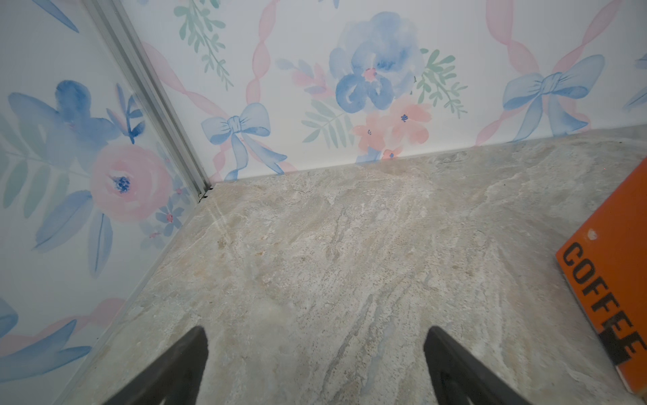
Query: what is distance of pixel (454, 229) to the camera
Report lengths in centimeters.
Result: It's 28.5 cm away.
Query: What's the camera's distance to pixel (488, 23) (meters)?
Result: Pixel (488, 23) sits about 0.352 m away.
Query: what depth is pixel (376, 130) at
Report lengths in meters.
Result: Roughly 0.449 m.
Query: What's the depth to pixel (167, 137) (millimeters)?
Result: It's roughly 448 mm from the lens.
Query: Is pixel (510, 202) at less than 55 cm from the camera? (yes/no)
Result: yes
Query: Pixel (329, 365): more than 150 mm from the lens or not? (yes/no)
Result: yes
